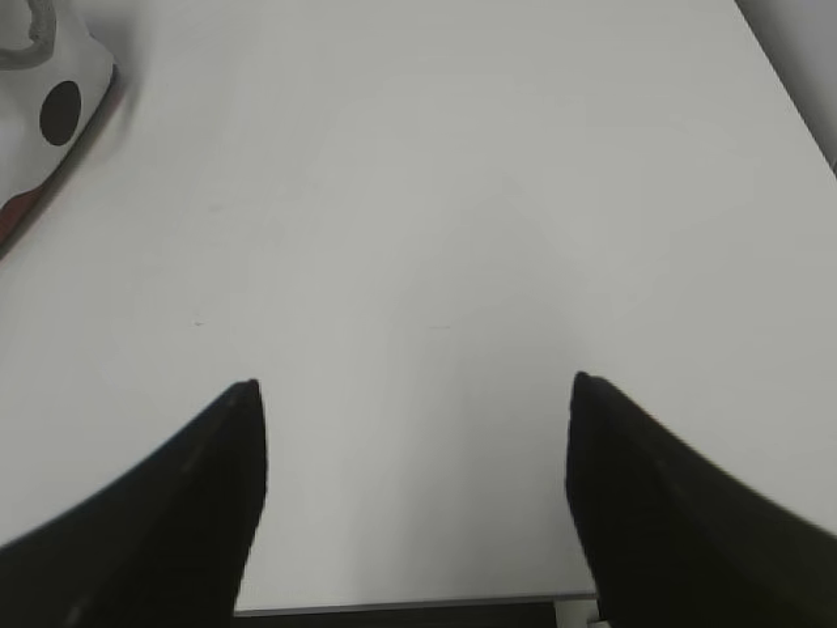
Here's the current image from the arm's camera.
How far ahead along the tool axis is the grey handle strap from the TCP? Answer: 34.4 cm
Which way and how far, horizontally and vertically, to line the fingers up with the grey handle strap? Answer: Left by 23.7 cm / up by 3.9 cm
